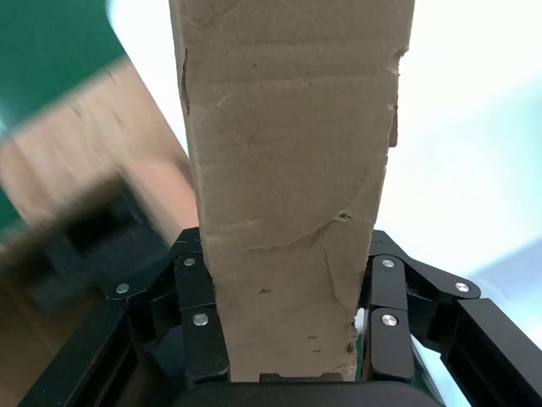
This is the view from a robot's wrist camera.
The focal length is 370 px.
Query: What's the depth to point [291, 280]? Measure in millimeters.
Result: Maybe 123mm.
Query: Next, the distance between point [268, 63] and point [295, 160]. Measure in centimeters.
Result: ~2.7cm
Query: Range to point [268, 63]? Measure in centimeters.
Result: Roughly 9.2cm from the viewpoint.
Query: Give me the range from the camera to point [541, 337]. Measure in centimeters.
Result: I'd estimate 94.4cm.
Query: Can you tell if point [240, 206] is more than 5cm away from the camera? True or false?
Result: True.
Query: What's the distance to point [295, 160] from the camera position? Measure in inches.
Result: The camera is 4.1in from point [295, 160].
